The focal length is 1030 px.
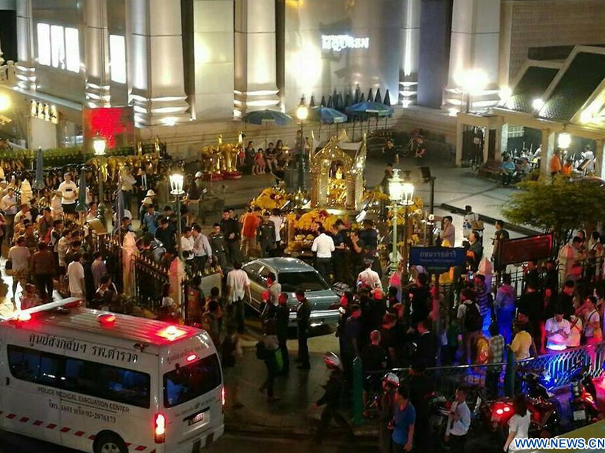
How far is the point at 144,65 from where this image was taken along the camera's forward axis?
115 ft

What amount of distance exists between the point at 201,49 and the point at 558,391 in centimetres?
2398

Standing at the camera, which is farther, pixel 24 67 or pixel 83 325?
pixel 24 67

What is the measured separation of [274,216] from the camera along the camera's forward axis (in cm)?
2281

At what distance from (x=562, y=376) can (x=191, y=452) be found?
593 centimetres

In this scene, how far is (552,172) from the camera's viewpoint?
29179 mm

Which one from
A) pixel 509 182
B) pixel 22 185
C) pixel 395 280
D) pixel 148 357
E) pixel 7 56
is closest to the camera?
pixel 148 357

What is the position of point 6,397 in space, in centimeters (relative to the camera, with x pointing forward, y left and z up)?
(1431, 410, -237)

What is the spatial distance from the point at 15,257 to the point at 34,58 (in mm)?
26590

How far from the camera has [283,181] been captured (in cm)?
3034

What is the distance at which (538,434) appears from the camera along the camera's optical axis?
13.7 metres

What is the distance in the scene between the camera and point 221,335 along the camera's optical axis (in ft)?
61.8

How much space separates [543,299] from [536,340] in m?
0.72

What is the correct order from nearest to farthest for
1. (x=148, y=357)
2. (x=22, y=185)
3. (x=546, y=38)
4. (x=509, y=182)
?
(x=148, y=357) < (x=22, y=185) < (x=509, y=182) < (x=546, y=38)

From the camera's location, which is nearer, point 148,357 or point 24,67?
point 148,357

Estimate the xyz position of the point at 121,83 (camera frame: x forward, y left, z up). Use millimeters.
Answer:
(38397, 6745, 5338)

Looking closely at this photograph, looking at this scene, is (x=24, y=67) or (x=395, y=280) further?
(x=24, y=67)

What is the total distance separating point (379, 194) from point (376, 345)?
10.4m

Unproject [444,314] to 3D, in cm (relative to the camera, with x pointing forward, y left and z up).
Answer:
(1803, -248, -155)

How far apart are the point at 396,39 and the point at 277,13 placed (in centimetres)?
565

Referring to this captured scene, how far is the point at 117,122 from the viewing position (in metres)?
31.7

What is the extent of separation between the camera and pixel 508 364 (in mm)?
14948

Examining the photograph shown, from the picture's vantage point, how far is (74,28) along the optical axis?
41547mm
